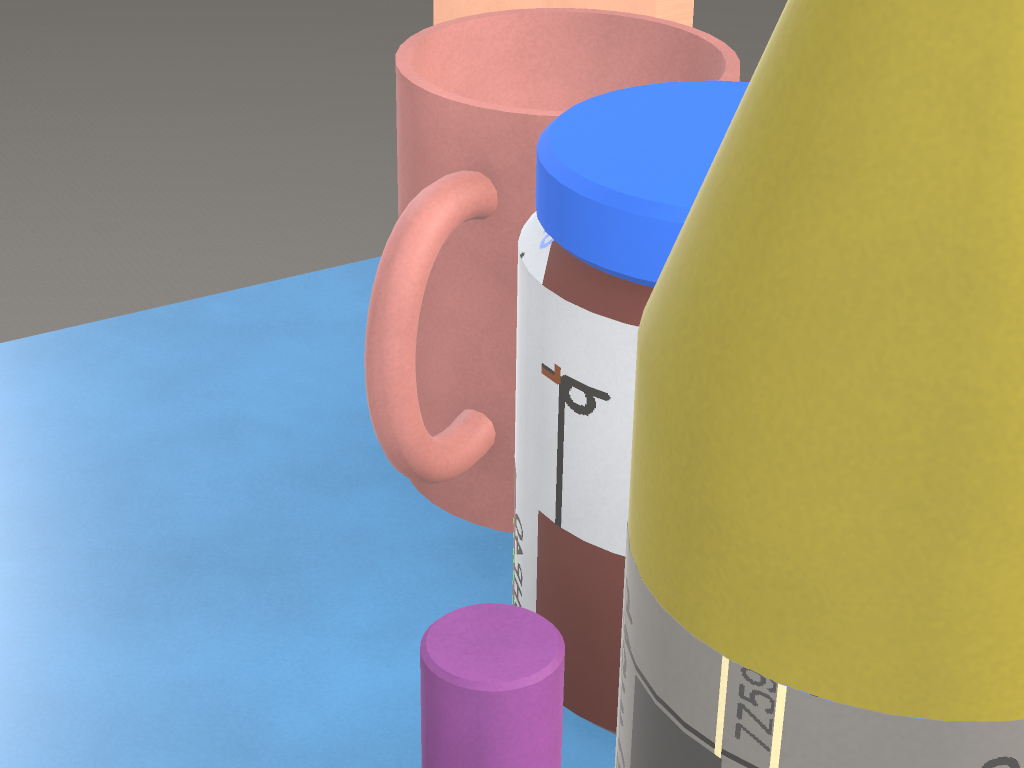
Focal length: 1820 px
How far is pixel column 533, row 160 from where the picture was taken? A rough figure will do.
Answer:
Around 0.36 m.
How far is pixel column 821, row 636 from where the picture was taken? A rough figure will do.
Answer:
Around 0.17 m.
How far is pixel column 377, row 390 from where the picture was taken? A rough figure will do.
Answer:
Around 0.36 m.
